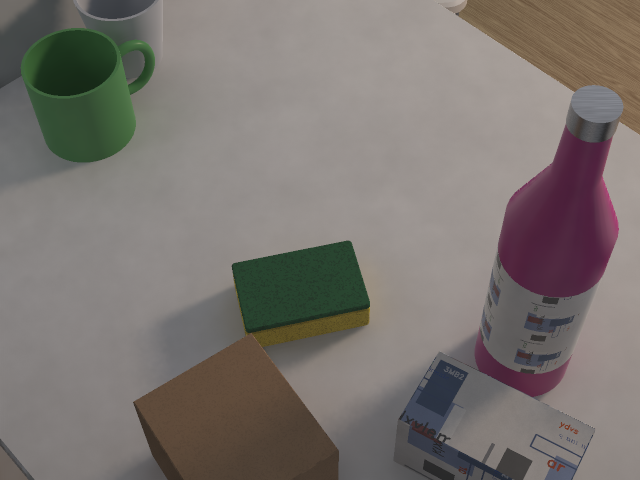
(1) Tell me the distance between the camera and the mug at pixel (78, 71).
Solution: 983 mm
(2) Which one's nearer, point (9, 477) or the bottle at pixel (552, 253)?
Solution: the bottle at pixel (552, 253)
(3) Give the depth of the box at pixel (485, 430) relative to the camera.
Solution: 718 mm
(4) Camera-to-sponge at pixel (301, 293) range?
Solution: 834 mm
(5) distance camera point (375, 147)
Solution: 968 mm
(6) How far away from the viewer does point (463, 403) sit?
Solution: 730 mm
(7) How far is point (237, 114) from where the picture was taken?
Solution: 995 mm
